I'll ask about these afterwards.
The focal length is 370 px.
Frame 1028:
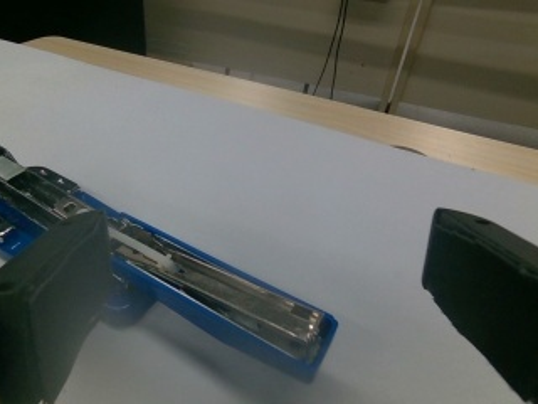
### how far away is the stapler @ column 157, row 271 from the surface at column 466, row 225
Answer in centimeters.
11 cm

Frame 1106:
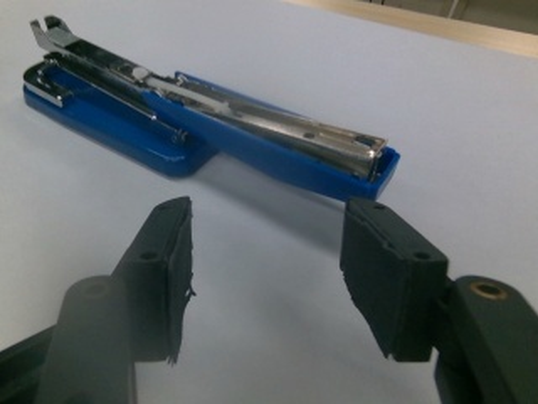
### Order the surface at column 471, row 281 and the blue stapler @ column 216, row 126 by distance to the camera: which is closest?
The surface at column 471, row 281

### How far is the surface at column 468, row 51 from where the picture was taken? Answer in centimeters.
27 cm

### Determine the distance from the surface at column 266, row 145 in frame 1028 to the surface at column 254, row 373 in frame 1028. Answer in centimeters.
18 cm

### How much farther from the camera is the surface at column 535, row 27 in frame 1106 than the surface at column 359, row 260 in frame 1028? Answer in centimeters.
97 cm

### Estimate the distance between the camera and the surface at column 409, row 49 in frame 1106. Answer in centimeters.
27 cm

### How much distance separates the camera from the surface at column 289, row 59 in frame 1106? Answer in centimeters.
26 cm

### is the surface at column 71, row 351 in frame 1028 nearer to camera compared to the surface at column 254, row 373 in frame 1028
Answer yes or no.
Yes

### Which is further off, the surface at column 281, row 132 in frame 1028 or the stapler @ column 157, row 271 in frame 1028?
The surface at column 281, row 132 in frame 1028

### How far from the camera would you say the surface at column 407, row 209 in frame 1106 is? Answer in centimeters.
17 cm

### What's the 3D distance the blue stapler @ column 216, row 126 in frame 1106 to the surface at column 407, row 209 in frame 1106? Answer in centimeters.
9 cm

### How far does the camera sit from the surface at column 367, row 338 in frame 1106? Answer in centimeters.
13 cm

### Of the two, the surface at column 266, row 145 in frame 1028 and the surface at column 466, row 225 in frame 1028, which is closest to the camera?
The surface at column 466, row 225 in frame 1028

